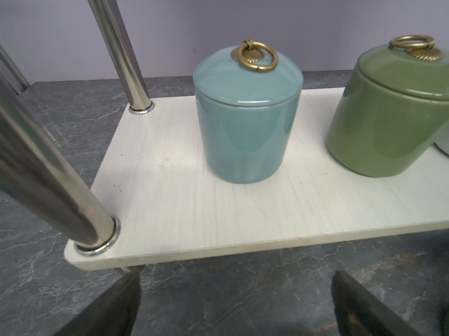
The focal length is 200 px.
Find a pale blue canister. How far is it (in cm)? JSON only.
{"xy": [246, 121], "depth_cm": 12.2}
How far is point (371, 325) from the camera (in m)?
0.06
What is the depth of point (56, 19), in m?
0.38
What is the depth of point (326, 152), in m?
0.20
